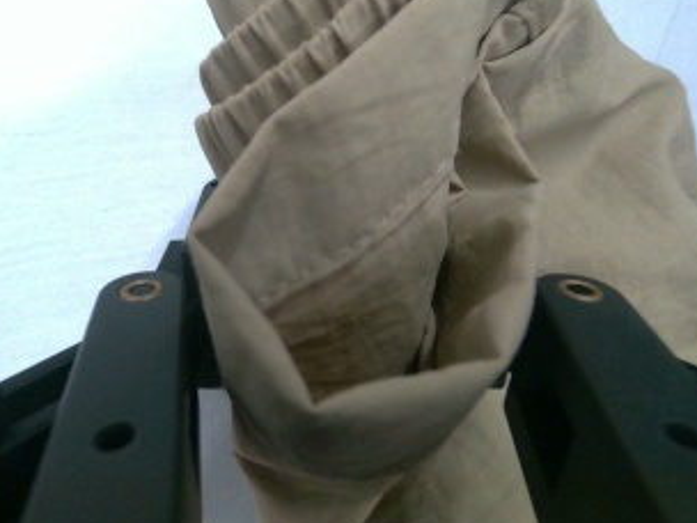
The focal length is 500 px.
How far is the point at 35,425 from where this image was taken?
64 mm

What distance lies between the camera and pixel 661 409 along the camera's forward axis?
62 mm

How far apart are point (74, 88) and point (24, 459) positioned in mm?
113

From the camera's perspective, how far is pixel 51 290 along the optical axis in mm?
118

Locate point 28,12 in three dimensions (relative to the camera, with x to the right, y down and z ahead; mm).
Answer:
(-95, -74, 138)

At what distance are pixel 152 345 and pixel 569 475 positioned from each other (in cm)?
5.9

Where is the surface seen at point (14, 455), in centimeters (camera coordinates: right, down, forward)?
(-4.3, 2.5, 6.0)

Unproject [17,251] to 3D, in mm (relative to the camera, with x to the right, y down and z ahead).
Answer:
(-84, -3, 117)

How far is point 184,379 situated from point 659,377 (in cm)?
6.0

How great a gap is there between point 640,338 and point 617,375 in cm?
1.1

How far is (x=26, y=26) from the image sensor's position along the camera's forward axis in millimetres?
136

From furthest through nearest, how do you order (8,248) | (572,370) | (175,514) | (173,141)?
(173,141) > (8,248) > (572,370) > (175,514)

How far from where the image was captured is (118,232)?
5.04 inches

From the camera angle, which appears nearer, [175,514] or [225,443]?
[175,514]

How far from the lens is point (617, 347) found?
7.2cm

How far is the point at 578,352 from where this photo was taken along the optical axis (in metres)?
0.070

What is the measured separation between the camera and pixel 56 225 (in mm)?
123

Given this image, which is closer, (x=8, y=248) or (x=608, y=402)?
(x=608, y=402)

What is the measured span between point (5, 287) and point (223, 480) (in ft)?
0.234

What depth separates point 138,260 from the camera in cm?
12.8

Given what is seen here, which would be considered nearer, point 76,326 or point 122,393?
point 122,393

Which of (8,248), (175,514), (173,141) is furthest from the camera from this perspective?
(173,141)

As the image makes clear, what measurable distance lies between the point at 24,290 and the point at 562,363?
11.8cm
